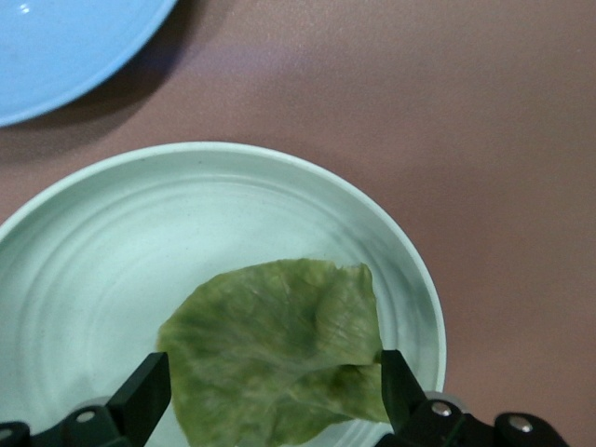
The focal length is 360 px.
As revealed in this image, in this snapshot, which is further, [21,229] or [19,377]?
[19,377]

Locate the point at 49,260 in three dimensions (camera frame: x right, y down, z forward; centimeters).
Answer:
(-9.8, 1.4, 14.0)

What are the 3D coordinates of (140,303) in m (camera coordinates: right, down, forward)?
(-0.070, 0.034, 0.156)

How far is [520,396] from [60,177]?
0.249 meters

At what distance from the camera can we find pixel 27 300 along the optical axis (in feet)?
0.465

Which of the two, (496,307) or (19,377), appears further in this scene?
(496,307)

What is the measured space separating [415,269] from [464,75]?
88 millimetres

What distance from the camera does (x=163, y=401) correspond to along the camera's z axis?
0.142 metres

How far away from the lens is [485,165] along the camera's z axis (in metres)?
0.166

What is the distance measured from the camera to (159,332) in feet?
0.500

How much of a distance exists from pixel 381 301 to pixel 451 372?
6.5cm

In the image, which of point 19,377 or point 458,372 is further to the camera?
point 458,372

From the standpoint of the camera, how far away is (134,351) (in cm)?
16.1

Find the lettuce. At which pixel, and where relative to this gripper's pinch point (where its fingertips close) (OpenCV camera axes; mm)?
(279,358), offset (2, -3, -12)

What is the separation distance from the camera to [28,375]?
5.91 inches

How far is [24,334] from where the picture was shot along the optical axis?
0.478ft

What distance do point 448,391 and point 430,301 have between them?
0.074 m

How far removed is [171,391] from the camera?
6.08 inches
